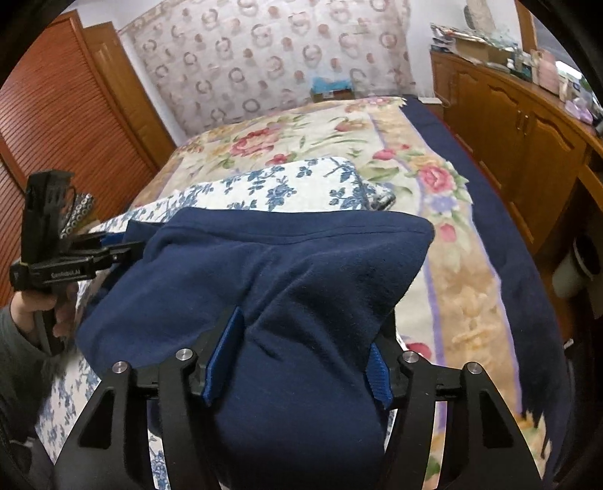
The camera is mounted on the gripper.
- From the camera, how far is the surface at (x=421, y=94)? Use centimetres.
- Around 139.5 centimetres.
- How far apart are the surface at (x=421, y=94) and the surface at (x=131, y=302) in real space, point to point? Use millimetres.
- They're about 2177 millimetres apart.
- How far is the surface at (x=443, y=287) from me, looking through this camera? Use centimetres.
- Maybe 36.7 centimetres.
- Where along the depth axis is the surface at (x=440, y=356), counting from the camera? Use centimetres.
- 29.5 centimetres.
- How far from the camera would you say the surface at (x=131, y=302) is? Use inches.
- 5.0 inches from the camera.
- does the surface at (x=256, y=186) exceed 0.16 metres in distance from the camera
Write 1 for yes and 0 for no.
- 1
